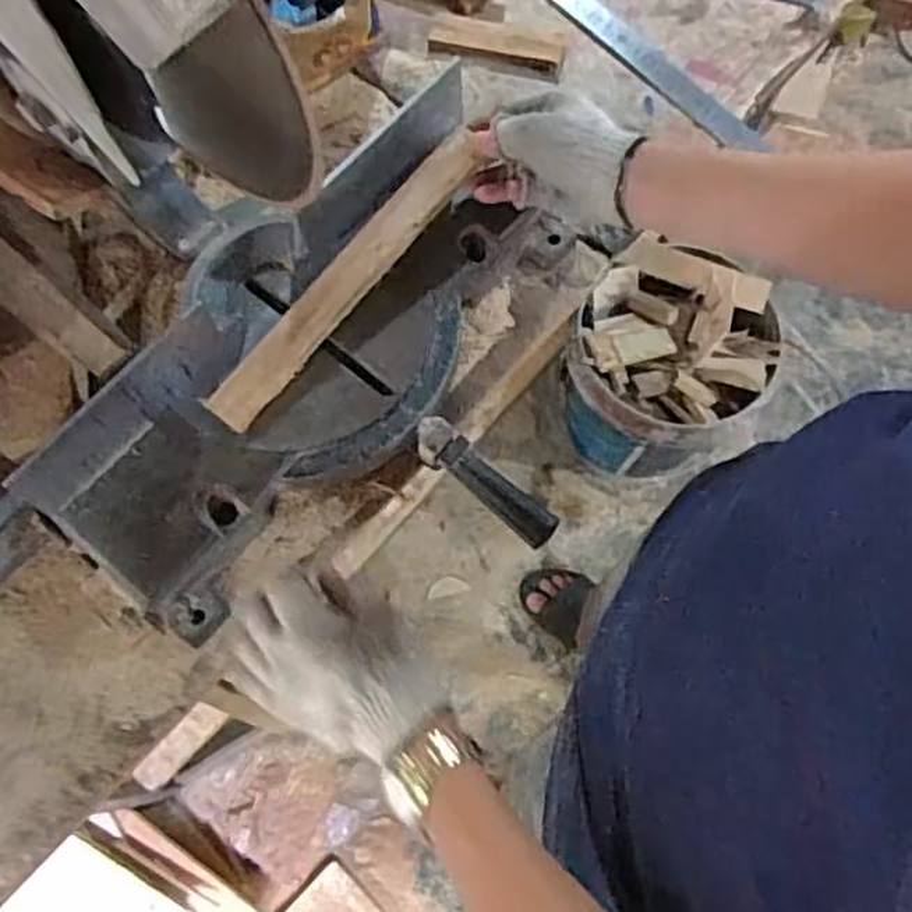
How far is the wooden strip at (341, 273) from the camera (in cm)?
61.5
